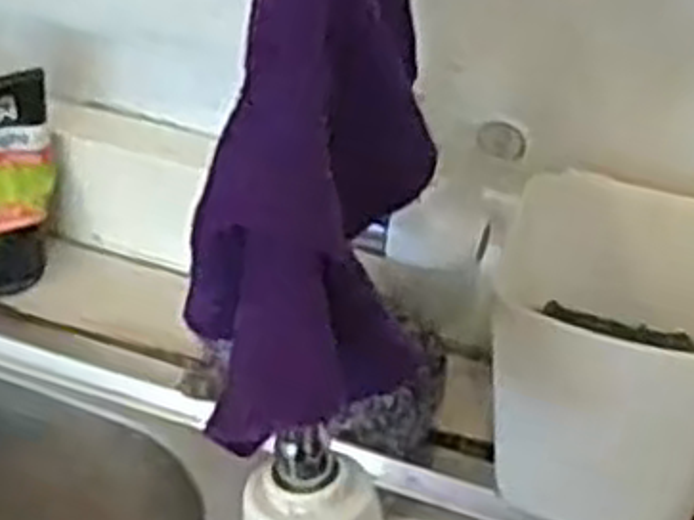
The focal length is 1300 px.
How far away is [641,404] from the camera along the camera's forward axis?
0.547 metres

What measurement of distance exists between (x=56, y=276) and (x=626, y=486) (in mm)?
336

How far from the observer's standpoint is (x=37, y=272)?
0.725 metres

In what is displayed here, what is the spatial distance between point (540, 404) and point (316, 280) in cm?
19.6

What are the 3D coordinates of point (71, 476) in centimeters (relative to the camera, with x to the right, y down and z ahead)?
(-17.3, 13.6, 81.1)

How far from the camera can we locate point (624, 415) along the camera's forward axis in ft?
1.816

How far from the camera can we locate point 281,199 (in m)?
0.399

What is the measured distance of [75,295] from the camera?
73.3 centimetres

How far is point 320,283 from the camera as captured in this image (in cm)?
40.5

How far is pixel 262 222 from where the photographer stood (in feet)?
1.313

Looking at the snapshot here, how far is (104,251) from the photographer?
0.730 meters

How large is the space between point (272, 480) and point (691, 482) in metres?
0.211

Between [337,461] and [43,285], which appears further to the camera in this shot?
[43,285]

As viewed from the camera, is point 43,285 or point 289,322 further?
point 43,285

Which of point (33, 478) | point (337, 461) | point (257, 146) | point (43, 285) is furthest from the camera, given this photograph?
point (33, 478)

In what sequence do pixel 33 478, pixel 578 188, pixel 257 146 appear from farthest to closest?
pixel 33 478 > pixel 578 188 > pixel 257 146

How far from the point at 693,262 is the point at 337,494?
0.234 m

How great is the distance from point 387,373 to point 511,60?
19.0cm

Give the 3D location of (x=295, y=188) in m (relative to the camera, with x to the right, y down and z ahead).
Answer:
(-0.016, -0.022, 0.401)

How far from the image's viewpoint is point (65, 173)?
2.326 ft

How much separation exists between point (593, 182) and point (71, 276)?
304 millimetres

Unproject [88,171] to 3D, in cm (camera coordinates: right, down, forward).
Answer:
(-14.4, -5.0, 71.6)

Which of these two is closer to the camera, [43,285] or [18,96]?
[18,96]
